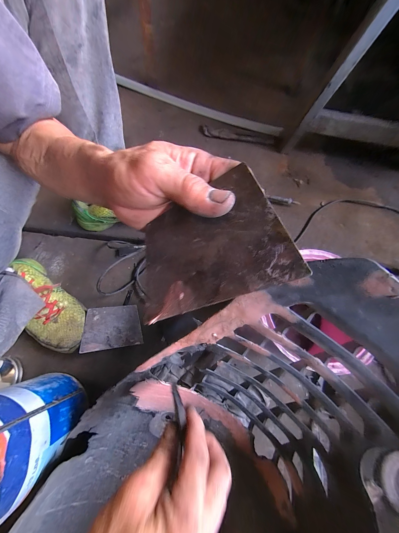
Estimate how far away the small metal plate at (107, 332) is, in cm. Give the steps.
Opposite edges: (81, 339), (143, 339)
True size ≈ 13.7 cm
Apparent size = 143 - 81 = 62 px
Focal length ≈ 190 px
Distance = focal length × true size / apparent size = 190 × 13.7 / 62 = 42.0 cm
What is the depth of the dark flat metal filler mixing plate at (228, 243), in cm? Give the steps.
Opposite edges: (145, 320), (289, 234)
True size ≈ 12.2 cm
Apparent size = √((289 - 145)² + (320 - 234)²) = 168 px
Distance = focal length × true size / apparent size = 190 × 12.2 / 168 = 13.8 cm
